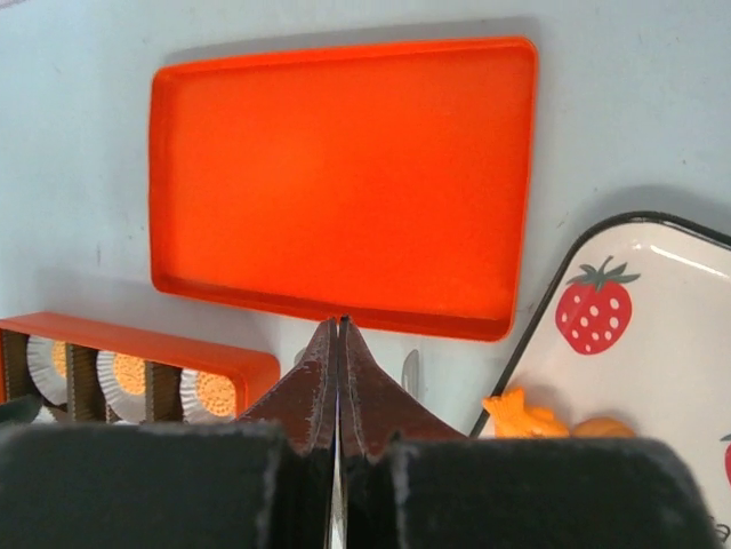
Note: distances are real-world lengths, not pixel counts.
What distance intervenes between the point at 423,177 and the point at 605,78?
129 mm

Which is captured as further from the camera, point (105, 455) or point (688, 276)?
point (688, 276)

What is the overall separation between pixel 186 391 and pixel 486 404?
0.272 m

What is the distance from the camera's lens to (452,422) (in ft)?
1.214

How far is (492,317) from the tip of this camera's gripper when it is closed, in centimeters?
22.5

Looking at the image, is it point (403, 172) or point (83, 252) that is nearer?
point (403, 172)

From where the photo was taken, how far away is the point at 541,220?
0.333 meters

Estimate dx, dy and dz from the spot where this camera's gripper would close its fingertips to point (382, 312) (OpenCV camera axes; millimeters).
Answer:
(21, 13, 232)

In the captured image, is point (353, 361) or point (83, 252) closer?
point (353, 361)

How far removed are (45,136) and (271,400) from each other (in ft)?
1.799

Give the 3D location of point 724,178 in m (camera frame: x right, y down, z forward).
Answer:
(0.209, -0.056, 0.294)

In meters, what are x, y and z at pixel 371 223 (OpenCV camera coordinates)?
(0.004, -0.039, 0.376)

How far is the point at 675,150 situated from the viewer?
30.1 cm

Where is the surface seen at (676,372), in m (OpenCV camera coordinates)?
(0.192, 0.060, 0.311)

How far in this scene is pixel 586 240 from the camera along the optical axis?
31.0 cm

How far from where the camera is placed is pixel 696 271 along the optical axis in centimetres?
30.1

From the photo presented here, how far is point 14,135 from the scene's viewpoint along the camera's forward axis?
20.34 inches

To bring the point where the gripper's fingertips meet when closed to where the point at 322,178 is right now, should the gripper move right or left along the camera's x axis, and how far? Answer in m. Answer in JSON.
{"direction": "left", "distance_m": 0.026}

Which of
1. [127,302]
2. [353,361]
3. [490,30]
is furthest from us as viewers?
[127,302]

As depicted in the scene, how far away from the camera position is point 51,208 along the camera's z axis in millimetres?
506

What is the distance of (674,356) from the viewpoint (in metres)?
0.311

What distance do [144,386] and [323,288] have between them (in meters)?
0.214

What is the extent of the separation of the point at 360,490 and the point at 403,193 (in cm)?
32.9

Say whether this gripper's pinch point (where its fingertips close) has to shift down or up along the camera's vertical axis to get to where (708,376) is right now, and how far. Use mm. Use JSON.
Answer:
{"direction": "down", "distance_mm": 45}

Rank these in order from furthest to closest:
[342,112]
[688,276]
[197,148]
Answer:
[197,148] → [342,112] → [688,276]

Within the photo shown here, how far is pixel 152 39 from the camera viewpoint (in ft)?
1.421

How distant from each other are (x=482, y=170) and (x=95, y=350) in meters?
0.407
